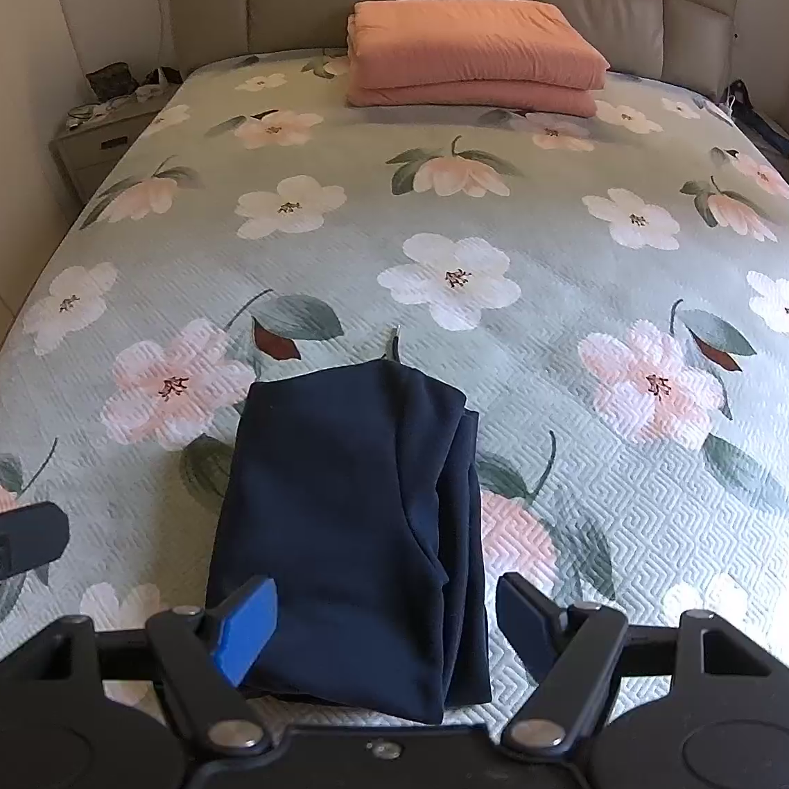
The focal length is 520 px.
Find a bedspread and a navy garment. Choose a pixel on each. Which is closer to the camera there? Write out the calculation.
Bedspread: at (704, 423), depth ≈ 57.5 cm
Navy garment: at (354, 489), depth ≈ 45.8 cm
Comparison: 45.8 < 57.5
Closer: navy garment
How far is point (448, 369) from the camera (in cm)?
62.1
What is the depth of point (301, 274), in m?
0.709
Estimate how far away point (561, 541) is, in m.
0.508
